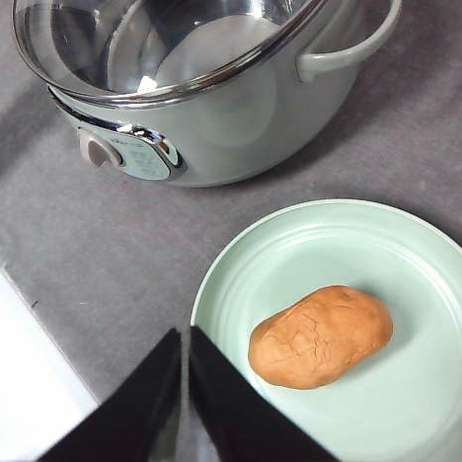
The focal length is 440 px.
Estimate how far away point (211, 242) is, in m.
0.373
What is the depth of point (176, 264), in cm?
37.7
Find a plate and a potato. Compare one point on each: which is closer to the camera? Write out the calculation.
Plate: pixel (412, 257), depth ~ 31.0 cm
Potato: pixel (322, 337), depth ~ 26.6 cm
Depths: 26.6 < 31.0
Answer: potato
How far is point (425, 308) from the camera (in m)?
0.301
